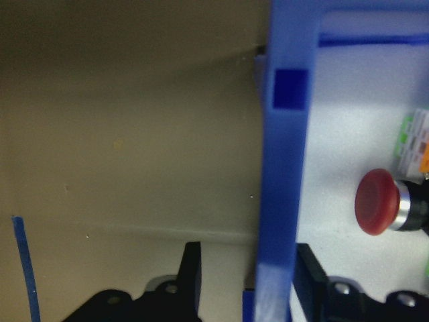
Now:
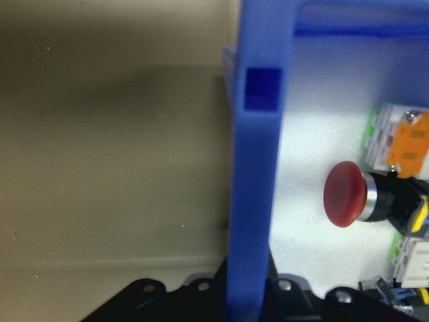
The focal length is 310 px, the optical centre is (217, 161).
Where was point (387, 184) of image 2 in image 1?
moved
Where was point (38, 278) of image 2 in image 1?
[89, 239]
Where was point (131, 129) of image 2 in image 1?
[196, 74]
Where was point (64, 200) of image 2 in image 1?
[119, 155]
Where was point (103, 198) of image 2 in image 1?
[161, 156]
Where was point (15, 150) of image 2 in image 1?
[70, 95]
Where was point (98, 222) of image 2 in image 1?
[154, 183]
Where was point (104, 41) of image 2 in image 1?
out of view
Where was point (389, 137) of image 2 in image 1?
moved
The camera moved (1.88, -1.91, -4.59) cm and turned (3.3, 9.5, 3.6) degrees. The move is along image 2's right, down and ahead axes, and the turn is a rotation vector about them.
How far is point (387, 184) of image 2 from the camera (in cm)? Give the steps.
Match in image 1: it moved, so can't triangulate
Estimated depth ≈ 17.1 cm
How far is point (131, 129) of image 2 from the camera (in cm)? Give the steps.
Match in image 1: (196, 74)
Lens distortion: small
Without the rotation = (196, 74) rotated by (-3.3, -9.5, -3.6) degrees = (139, 94)
Shift in y = 94 − 129 = -35 px
Pixels from centre = 94 − 161 = -67 px
Depth = (focal length × move down − pixels from centre × move ahead) ÷ shift = (310 × (-1.91) − (-67) × (-4.59)) ÷ (-35) = (-592.1 − 307.53) ÷ (-35) = -899.63 ÷ (-35) = 25.7 cm
